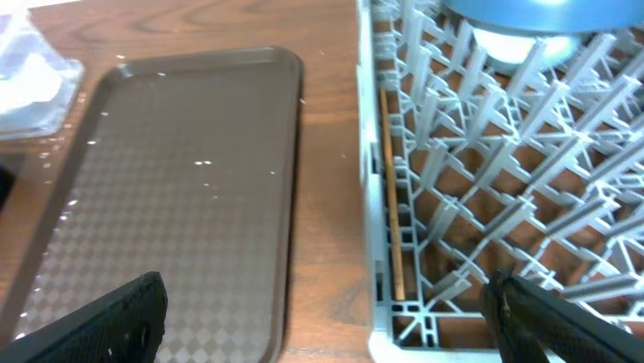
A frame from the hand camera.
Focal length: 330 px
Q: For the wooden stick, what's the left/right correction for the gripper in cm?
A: Roughly 7.0 cm right.
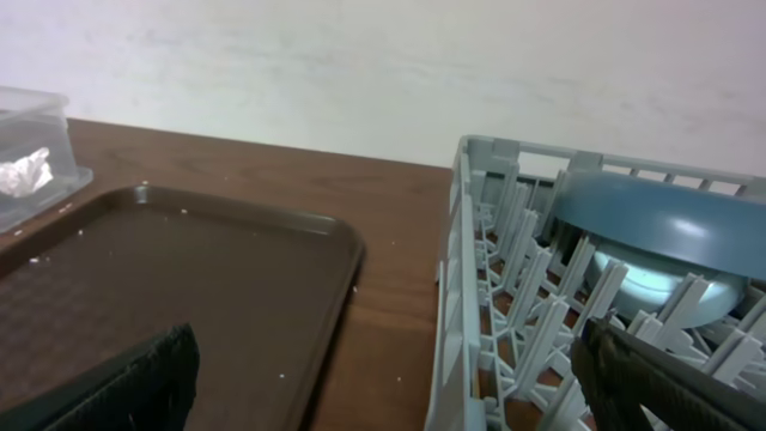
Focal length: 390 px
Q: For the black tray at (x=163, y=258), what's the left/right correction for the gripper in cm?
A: Roughly 20.7 cm left.
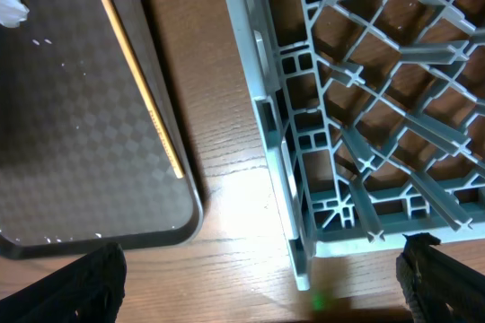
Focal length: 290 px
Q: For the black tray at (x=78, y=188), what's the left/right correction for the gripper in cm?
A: Roughly 20.2 cm left.
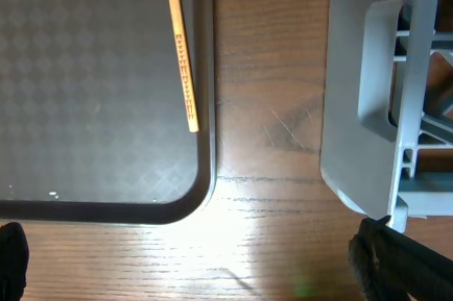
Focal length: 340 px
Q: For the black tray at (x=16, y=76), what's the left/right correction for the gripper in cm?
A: Roughly 13.5 cm left.
